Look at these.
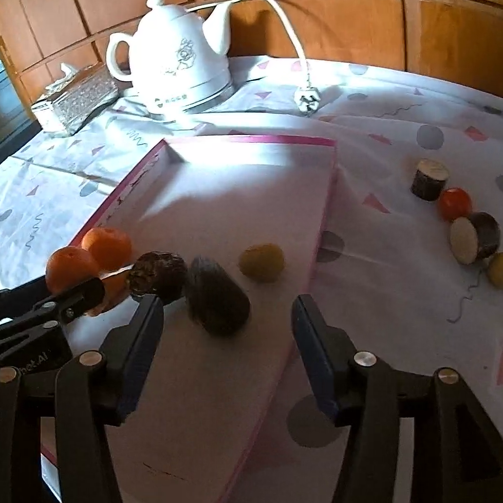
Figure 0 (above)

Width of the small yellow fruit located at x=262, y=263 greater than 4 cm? no
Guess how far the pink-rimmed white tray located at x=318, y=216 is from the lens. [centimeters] 22.5 cm
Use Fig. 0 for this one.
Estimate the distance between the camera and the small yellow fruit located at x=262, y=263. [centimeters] 18.3 cm
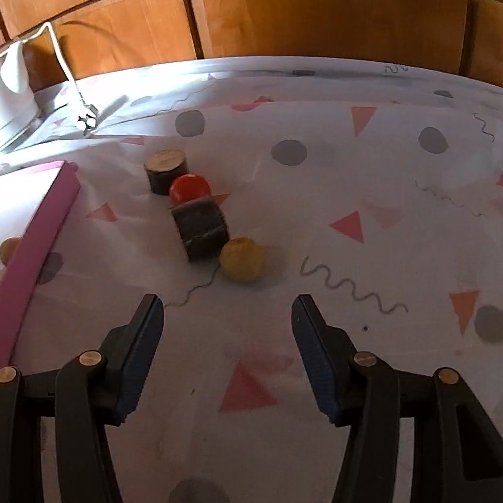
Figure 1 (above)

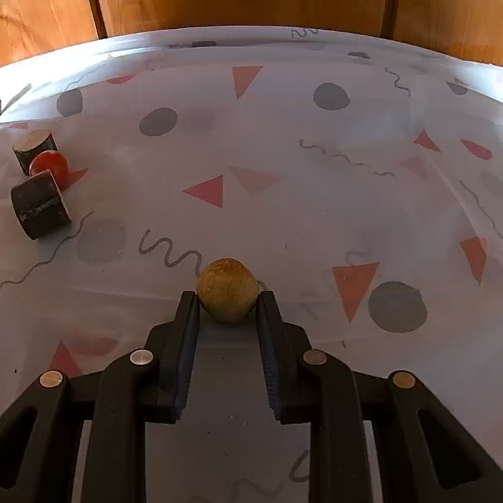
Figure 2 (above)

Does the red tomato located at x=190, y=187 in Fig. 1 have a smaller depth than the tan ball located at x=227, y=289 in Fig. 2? no
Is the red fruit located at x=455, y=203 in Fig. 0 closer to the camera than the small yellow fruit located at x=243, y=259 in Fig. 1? no
